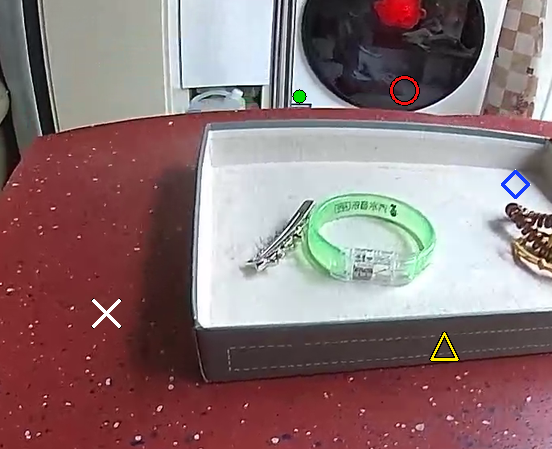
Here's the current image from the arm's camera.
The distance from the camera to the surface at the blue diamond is 37.9 centimeters.
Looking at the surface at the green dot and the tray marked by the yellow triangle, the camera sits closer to the tray marked by the yellow triangle.
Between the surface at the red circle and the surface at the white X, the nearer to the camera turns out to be the surface at the white X.
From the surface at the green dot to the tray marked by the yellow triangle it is 119.8 centimeters.
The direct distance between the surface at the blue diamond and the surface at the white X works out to 32.4 centimeters.
